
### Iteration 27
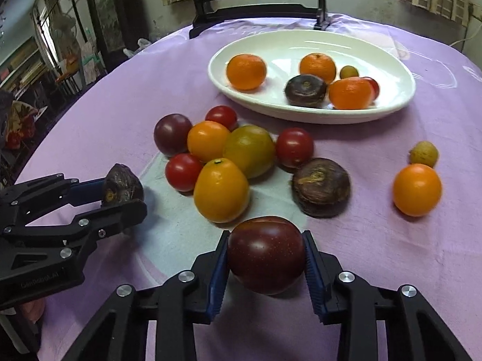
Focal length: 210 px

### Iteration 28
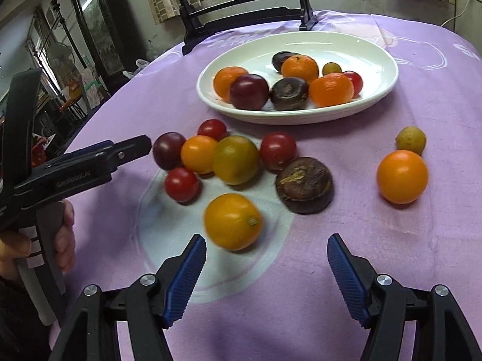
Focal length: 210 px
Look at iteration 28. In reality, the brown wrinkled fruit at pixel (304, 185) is 4.0 centimetres wide.
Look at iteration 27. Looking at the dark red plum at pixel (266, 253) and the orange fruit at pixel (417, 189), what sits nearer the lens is the dark red plum.
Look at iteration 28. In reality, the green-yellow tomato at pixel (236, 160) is 3.7 centimetres wide.
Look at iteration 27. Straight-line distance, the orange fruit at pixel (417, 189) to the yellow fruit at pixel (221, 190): 12.5 centimetres.
